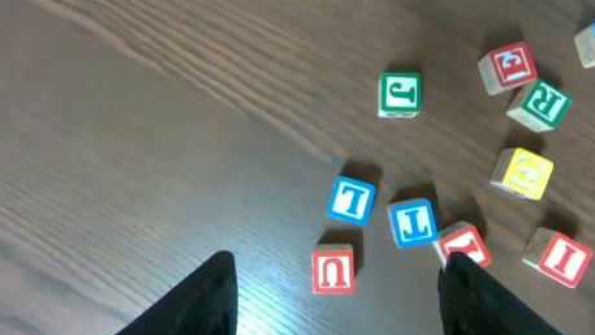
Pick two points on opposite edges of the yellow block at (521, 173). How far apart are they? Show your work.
Actual span: about 3.3 cm
Opposite edges: (514, 193), (530, 152)
Span in pixels = sqrt((530 - 514)^2 + (193 - 152)^2) = 44 px
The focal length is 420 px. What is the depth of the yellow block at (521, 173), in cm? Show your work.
Depth = focal length * actual span / span in pixels = 420 * 3.3 / 44 = 31.5 cm
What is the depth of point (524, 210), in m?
0.338
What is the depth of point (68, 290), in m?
0.342
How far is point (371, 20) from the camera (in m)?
0.360
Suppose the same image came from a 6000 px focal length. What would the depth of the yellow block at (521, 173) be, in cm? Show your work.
Depth = focal length * actual span / span in pixels = 6000 * 3.3 / 44 = 450.0 cm
